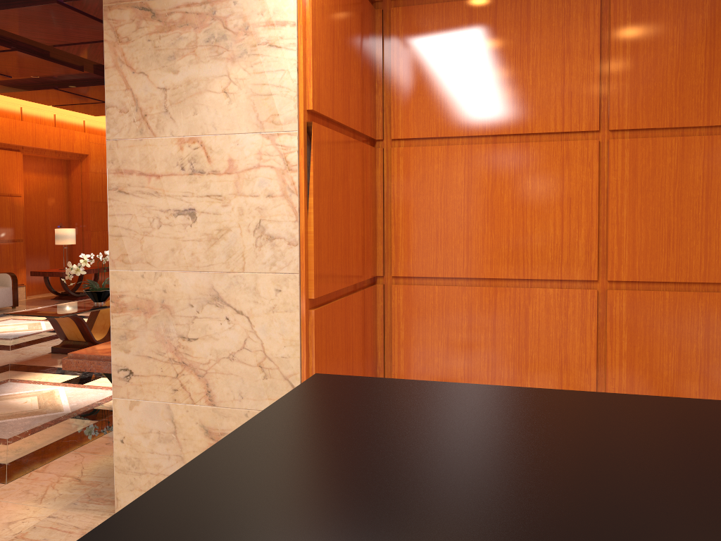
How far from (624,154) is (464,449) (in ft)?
9.56

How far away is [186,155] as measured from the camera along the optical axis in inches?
108

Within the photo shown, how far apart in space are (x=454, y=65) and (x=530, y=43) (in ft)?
1.38

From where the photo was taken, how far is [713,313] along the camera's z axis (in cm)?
320

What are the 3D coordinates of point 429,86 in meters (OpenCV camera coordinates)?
(0.39, -0.91, 3.55)

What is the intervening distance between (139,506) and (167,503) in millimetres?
26

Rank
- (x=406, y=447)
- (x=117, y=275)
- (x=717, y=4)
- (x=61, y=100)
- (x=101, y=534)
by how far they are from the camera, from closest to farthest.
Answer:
(x=101, y=534)
(x=406, y=447)
(x=117, y=275)
(x=717, y=4)
(x=61, y=100)

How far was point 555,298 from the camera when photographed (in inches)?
134

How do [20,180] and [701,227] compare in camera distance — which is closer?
[701,227]

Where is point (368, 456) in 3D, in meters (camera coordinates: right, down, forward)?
(0.01, 0.25, 0.75)

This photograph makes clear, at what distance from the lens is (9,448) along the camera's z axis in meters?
3.92

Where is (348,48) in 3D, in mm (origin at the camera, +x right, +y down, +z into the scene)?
(-58, -982, 3119)

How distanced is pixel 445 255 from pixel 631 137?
1.17 m

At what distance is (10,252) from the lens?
35.7ft

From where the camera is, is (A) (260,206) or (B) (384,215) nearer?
(A) (260,206)

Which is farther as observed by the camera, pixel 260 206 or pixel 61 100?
pixel 61 100

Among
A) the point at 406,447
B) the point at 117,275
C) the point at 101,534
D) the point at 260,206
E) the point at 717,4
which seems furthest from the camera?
the point at 717,4

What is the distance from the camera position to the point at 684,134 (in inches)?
127

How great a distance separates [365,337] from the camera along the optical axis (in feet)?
11.3

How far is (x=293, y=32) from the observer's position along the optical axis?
2583 millimetres

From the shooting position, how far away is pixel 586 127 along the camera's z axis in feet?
10.9

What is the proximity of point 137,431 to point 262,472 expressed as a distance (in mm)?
2439

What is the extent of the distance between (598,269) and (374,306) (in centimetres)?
125
